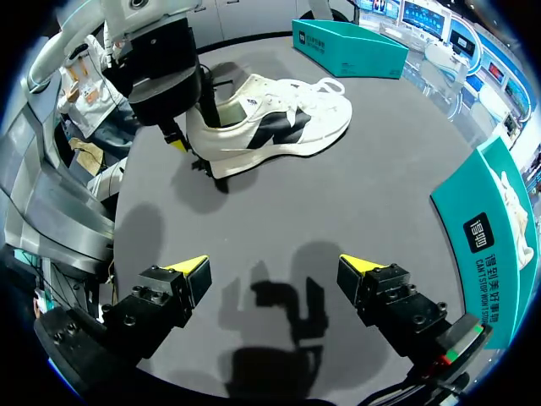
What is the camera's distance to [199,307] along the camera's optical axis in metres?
0.194

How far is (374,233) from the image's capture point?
8.80 inches

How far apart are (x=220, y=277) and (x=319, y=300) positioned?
0.132m

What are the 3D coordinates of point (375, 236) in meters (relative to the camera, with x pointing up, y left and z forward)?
(-0.059, -0.144, 0.221)

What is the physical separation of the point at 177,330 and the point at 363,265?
26.0 cm

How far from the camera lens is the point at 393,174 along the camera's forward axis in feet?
0.865

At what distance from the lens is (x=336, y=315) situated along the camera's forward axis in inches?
7.04

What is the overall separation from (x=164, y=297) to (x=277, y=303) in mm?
173

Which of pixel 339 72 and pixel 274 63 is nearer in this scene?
pixel 339 72

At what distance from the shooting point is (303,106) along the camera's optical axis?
243 millimetres

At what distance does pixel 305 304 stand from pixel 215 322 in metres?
0.122

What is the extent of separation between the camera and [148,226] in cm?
25.7

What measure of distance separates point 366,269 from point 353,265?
1.1 cm

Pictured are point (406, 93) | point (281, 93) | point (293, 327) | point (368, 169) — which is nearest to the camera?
point (293, 327)

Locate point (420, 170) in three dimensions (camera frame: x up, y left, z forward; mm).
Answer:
(47, -287, 262)

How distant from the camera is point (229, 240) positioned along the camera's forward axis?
23.8cm

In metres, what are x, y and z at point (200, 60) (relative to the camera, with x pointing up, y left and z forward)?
(0.643, 0.351, 0.628)

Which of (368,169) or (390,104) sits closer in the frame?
(368,169)

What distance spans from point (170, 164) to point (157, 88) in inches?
9.68

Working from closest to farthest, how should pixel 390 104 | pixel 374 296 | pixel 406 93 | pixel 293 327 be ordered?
1. pixel 374 296
2. pixel 293 327
3. pixel 390 104
4. pixel 406 93

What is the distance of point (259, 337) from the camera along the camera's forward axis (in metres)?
0.173

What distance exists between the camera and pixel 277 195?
26.4 cm

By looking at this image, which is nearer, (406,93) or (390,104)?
(390,104)
